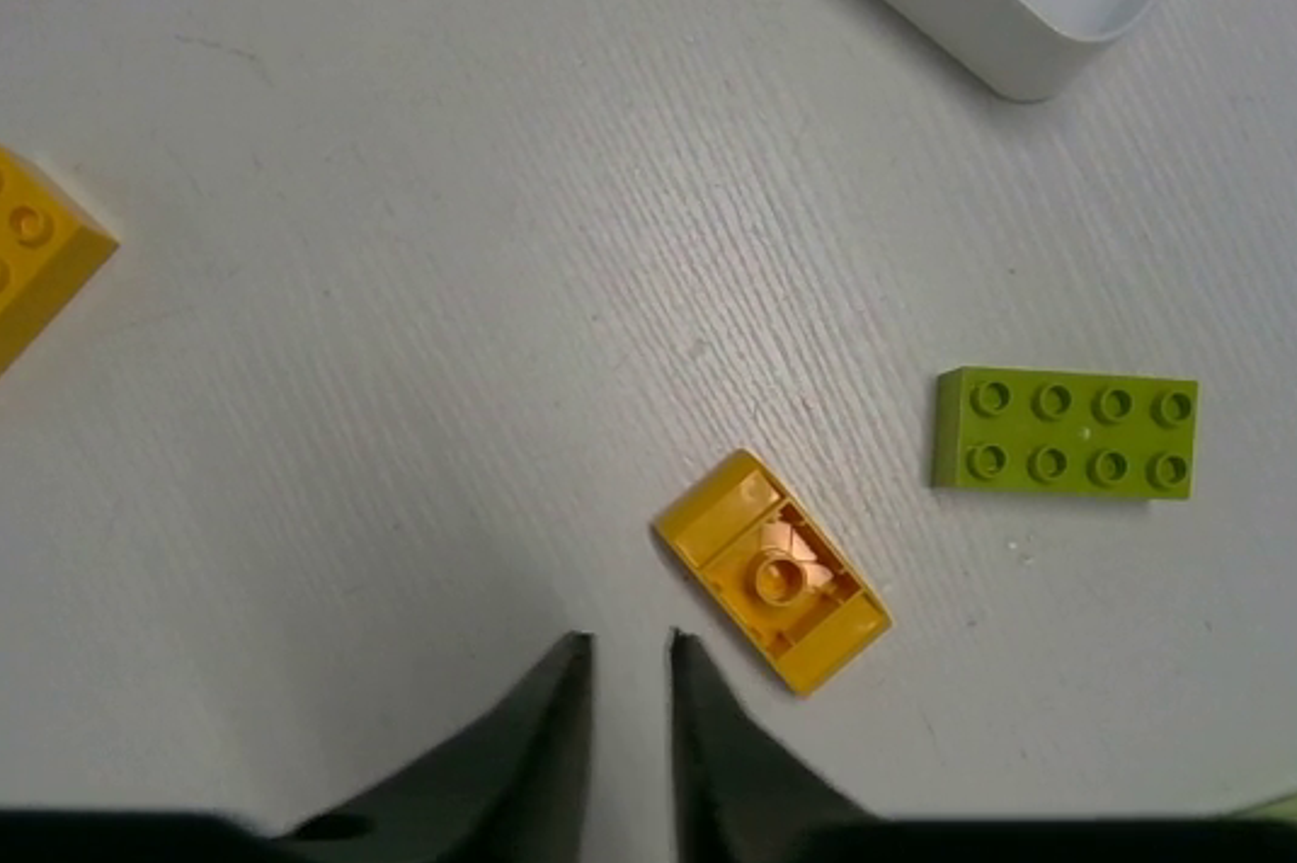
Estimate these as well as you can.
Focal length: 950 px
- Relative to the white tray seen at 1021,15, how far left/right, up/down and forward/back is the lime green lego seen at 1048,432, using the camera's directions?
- 1.4cm to the right, 9.7cm down and 2.0cm forward
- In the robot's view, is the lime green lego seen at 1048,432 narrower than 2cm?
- No
